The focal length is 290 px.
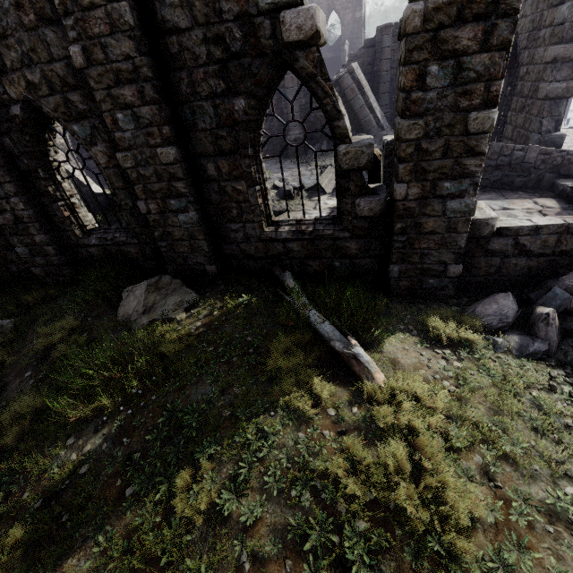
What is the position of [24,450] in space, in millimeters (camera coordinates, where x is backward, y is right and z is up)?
(-4348, -3974, -2493)

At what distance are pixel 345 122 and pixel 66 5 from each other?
4758 millimetres

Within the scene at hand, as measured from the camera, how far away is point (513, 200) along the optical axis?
8.53 meters

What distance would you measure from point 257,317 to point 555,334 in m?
5.13

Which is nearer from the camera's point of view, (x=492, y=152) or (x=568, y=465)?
(x=568, y=465)

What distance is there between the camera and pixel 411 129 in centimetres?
452

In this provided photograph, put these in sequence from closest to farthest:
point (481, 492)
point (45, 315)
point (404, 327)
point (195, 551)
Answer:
point (195, 551), point (481, 492), point (404, 327), point (45, 315)

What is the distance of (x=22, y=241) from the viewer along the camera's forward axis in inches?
310

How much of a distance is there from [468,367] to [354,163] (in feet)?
13.1

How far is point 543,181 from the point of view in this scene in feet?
29.2

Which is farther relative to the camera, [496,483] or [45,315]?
[45,315]

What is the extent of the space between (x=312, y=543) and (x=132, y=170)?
675 cm

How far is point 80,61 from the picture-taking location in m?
4.88

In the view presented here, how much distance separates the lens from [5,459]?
4.40 metres

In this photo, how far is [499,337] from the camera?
4.99 meters

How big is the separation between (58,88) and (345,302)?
689 centimetres

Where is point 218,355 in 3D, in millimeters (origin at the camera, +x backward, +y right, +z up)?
(-5121, -1224, -1240)

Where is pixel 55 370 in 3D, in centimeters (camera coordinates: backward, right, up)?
(-545, -438, -159)

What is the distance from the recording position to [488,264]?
587 cm

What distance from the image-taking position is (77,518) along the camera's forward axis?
3.27 meters

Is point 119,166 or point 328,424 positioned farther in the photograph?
point 119,166

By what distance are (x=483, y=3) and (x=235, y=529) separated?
6902 mm

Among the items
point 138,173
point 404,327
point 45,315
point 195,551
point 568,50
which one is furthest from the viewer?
point 568,50
